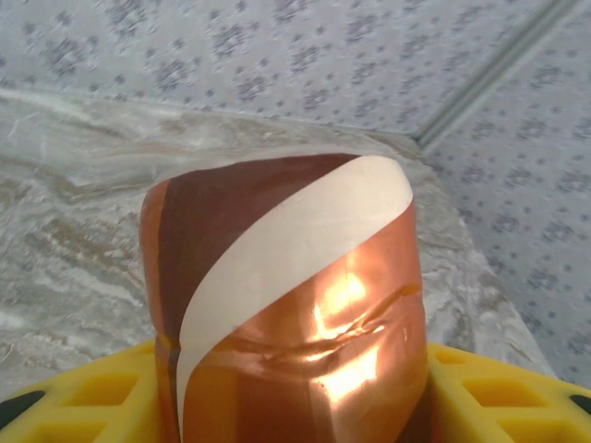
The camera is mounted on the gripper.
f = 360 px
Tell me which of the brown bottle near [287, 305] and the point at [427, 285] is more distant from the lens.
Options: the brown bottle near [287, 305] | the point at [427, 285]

the point at [427, 285]

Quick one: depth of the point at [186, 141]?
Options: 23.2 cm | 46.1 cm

46.1 cm

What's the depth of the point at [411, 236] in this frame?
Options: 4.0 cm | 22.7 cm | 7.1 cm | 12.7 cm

7.1 cm

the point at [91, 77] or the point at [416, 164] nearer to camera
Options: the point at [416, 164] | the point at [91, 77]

the point at [91, 77]

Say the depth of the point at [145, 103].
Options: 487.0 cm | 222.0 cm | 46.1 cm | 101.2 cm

46.1 cm

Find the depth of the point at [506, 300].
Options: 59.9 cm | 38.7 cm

59.9 cm

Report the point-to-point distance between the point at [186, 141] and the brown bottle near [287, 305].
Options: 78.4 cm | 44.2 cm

44.2 cm

